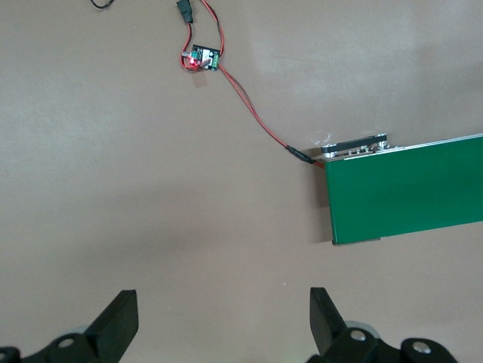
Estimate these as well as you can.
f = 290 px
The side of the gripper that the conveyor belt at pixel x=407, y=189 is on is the right.
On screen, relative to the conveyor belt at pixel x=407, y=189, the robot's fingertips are lower.
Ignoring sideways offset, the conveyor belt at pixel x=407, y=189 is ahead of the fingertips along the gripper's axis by 33.2 centimetres.
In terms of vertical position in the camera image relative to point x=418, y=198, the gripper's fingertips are further down.
